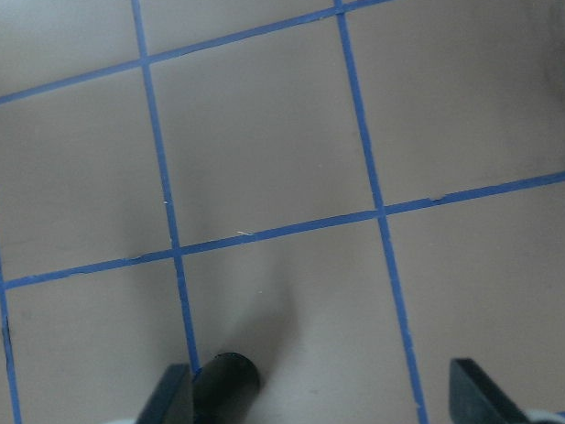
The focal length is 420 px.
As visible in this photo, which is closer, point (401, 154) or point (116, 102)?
point (401, 154)

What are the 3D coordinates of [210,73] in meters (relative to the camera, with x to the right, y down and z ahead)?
(-0.086, -0.165, 0.507)

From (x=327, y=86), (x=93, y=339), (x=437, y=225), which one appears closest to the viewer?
(x=437, y=225)

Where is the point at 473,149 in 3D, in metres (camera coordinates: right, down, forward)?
(0.205, -0.067, 0.450)

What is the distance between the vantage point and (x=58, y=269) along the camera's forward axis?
527 millimetres

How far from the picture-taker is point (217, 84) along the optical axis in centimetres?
50.4

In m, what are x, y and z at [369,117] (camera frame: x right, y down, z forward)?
(0.097, -0.105, 0.471)

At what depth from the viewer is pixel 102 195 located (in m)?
0.523

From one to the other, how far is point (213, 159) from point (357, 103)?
17.8 centimetres

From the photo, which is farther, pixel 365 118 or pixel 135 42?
pixel 135 42

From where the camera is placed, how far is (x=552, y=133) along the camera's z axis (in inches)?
17.21

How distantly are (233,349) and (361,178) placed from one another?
0.242 metres

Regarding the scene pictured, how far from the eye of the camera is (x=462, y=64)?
0.457 meters

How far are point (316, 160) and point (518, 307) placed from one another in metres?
0.263

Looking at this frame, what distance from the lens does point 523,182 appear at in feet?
1.442

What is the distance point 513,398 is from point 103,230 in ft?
1.623

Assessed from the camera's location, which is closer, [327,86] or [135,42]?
[327,86]

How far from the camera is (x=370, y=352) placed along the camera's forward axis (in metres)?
0.457

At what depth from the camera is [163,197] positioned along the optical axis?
50.8 cm

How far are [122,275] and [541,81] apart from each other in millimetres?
519

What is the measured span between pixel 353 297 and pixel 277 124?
0.703 feet

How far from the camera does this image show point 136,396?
0.500 meters

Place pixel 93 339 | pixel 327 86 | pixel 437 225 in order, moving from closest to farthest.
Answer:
pixel 437 225 < pixel 327 86 < pixel 93 339
